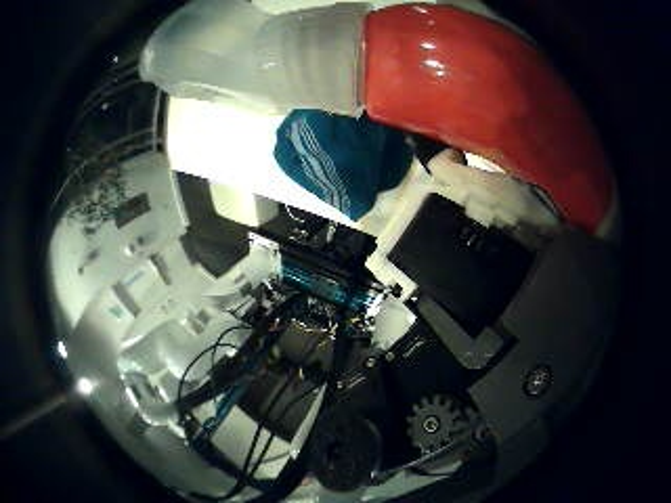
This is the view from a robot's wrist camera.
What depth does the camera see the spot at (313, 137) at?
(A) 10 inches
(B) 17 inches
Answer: A
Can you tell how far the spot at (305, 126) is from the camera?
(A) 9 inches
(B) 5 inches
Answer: A
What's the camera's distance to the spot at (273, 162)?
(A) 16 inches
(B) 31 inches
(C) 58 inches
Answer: A
